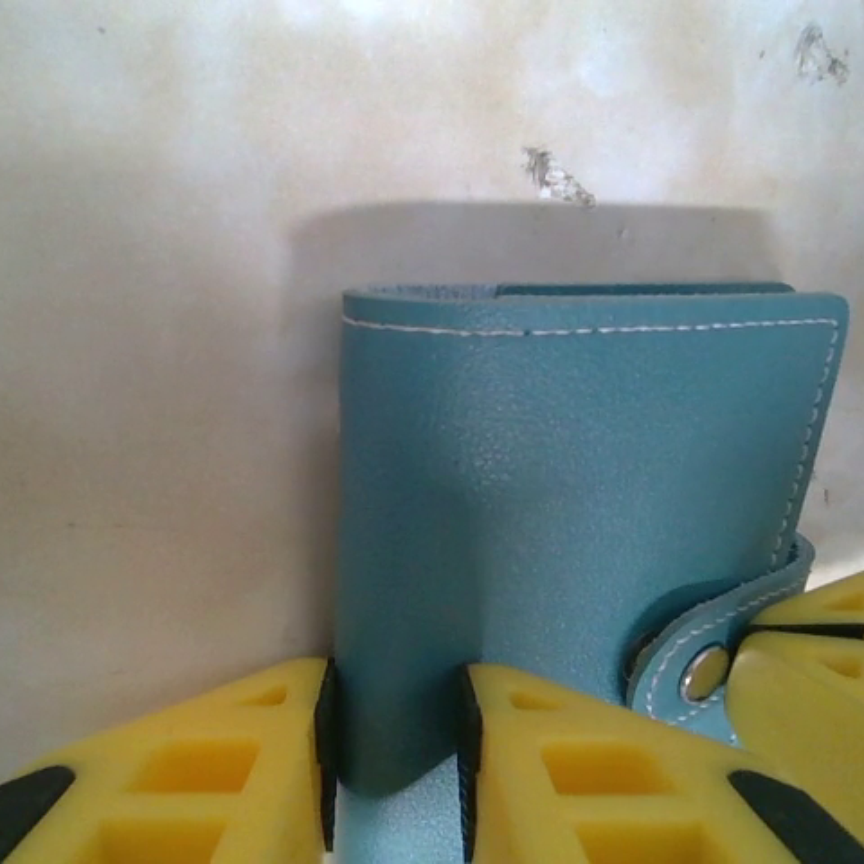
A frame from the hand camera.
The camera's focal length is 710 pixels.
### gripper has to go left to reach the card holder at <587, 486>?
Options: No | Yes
No

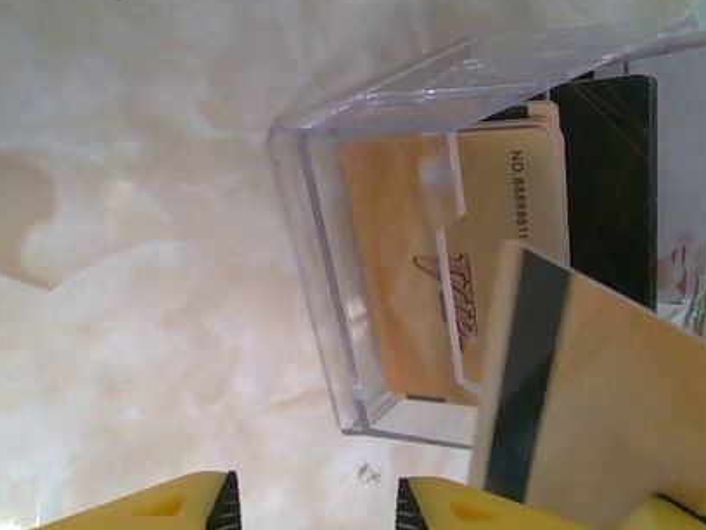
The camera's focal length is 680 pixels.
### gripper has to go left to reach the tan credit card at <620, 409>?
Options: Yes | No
No

